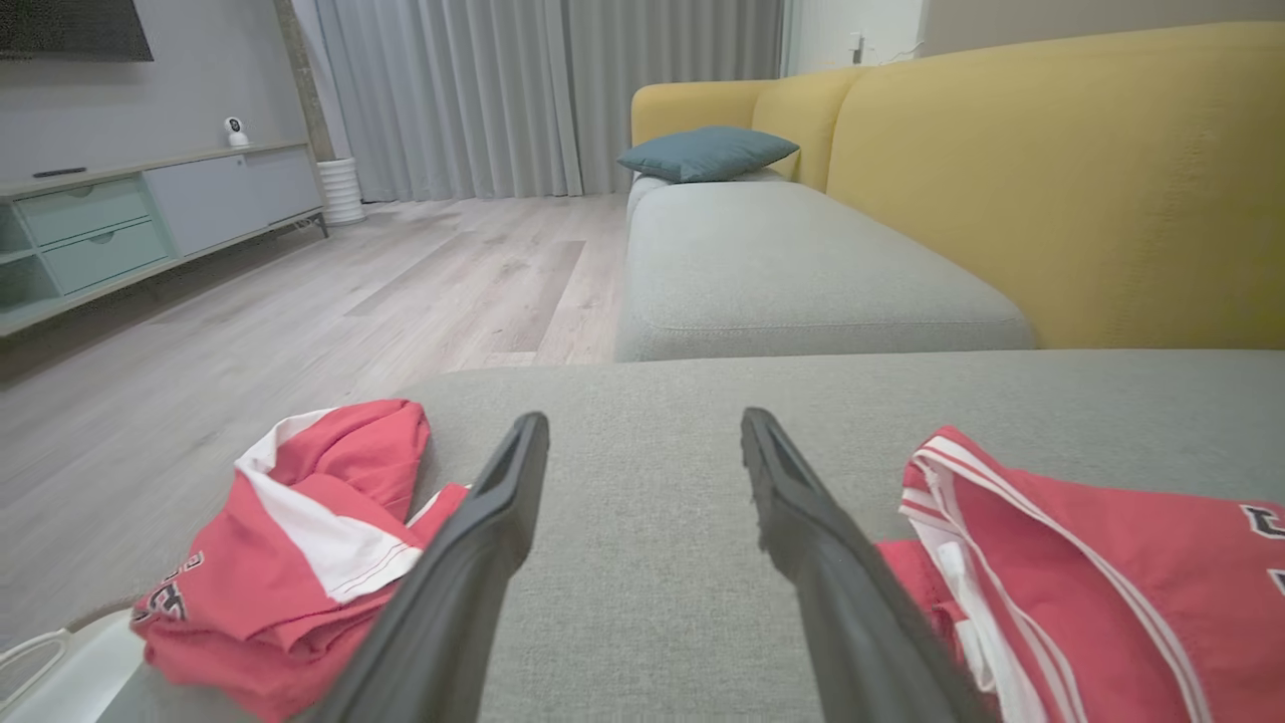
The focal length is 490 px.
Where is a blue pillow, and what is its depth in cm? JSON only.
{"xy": [716, 152], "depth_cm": 162.6}
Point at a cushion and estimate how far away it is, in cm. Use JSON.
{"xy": [769, 274], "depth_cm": 72.3}
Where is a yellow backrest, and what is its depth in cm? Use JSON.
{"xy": [1068, 159], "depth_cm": 62.8}
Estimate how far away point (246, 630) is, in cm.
19.4
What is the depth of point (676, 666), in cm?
21.6
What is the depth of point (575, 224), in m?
2.778
